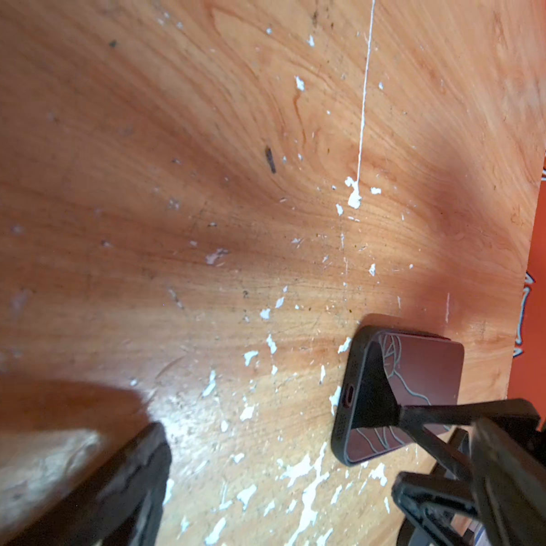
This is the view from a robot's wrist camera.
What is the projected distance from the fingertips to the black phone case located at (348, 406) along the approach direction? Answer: 57 mm
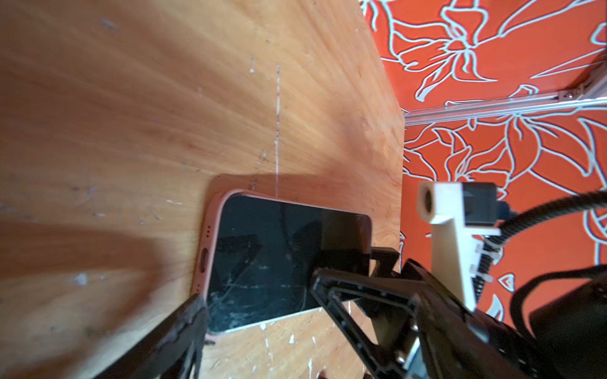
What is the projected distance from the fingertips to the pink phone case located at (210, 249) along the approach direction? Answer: 24 mm
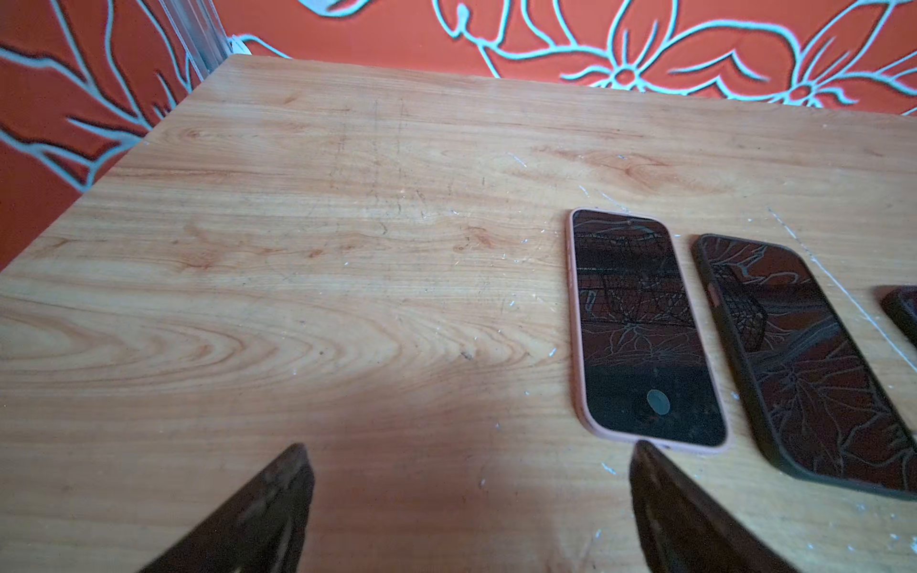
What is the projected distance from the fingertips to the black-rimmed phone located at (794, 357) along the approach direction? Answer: 81 mm
